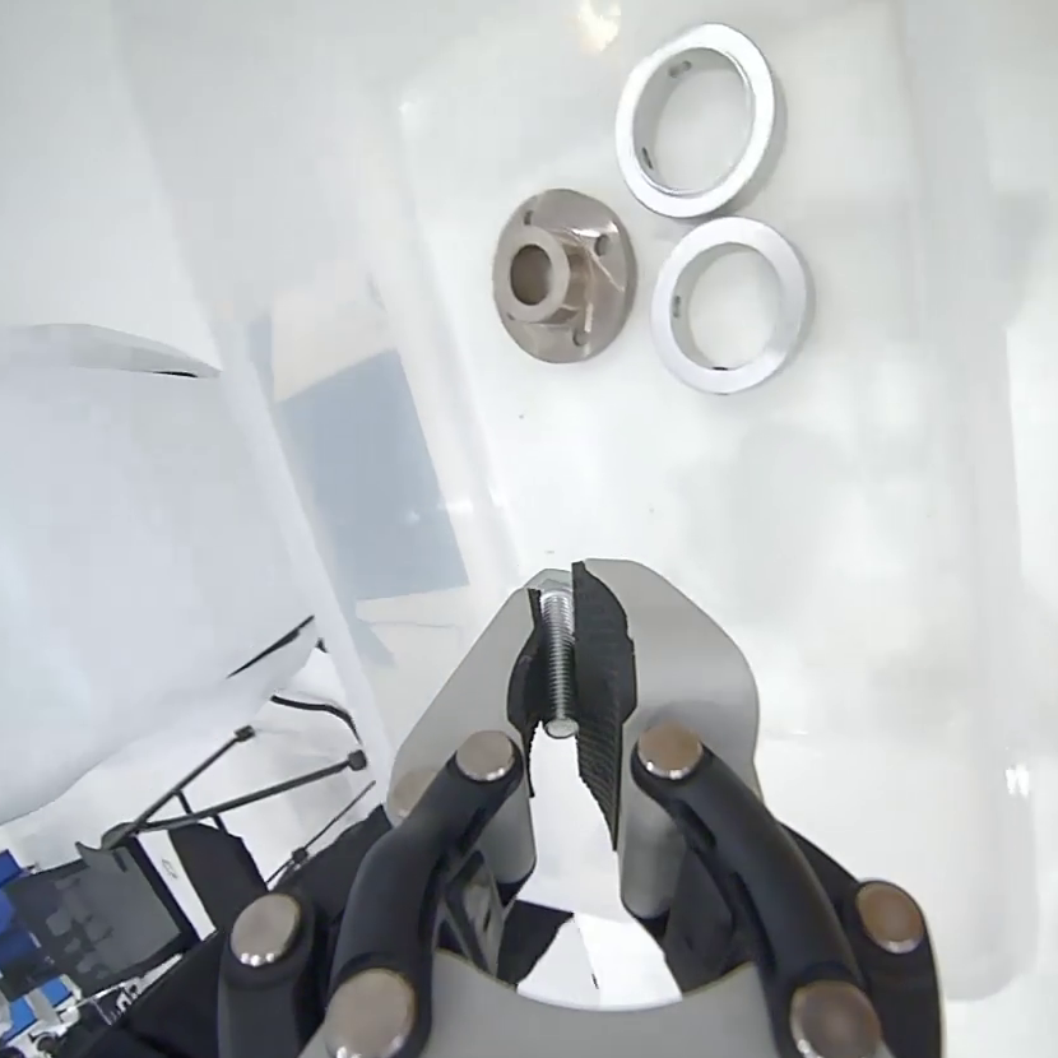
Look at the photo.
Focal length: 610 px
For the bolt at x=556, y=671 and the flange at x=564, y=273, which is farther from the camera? flange
